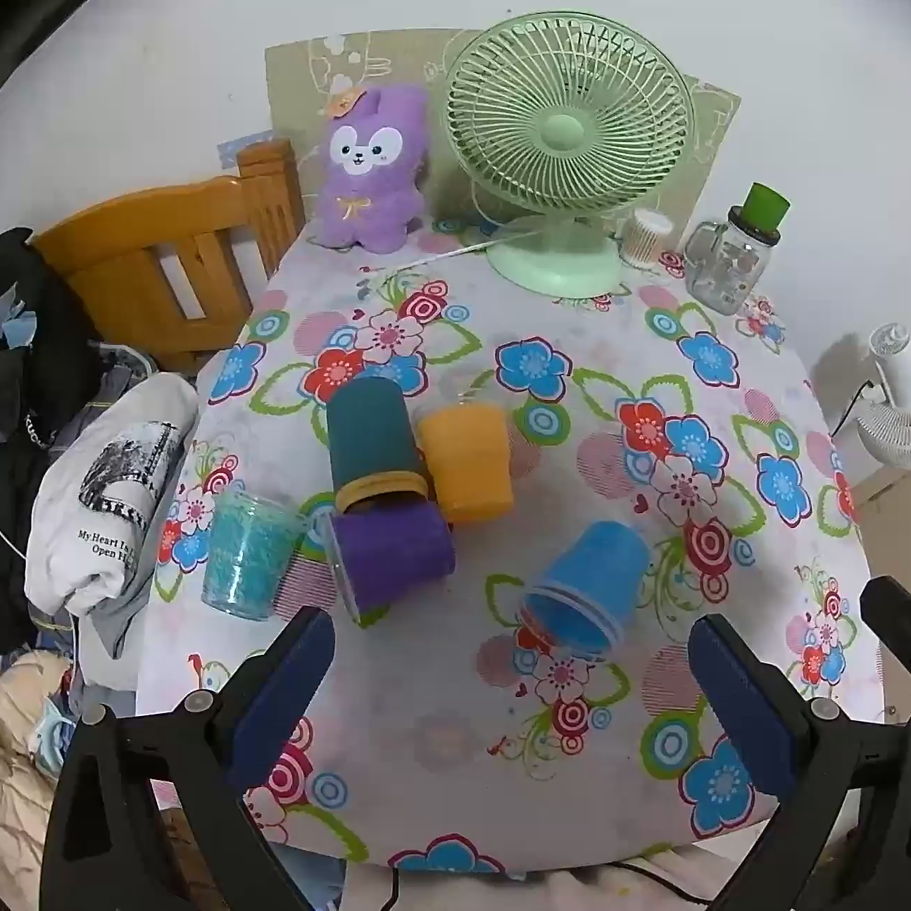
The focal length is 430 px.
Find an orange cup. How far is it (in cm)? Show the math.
Location: (467, 461)
Opposite edges: (428, 468), (511, 455)
Apparent size = sqrt((511 - 428)^2 + (468 - 455)^2) = 84 px
Real size: about 6.0 cm
Distance = focal length * real size / apparent size = 430 * 6.0 / 84 = 30.7 cm
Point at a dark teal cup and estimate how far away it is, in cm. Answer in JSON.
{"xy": [371, 443], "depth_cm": 28.9}
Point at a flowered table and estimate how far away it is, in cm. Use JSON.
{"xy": [575, 757], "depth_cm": 26.1}
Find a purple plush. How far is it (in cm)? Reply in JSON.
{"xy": [371, 172], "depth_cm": 38.0}
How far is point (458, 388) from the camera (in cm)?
38.7
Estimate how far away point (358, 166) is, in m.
0.37
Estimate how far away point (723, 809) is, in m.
0.24
